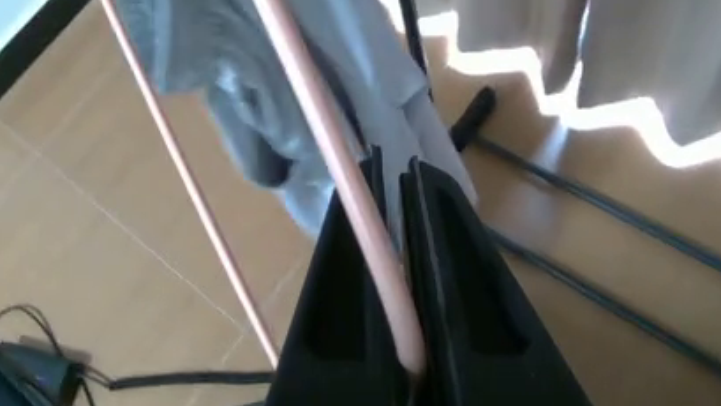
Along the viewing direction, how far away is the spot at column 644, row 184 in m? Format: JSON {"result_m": 1.054}
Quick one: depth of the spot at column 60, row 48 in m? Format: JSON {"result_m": 1.468}
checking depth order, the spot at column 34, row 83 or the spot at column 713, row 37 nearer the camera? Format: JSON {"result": "spot at column 713, row 37"}
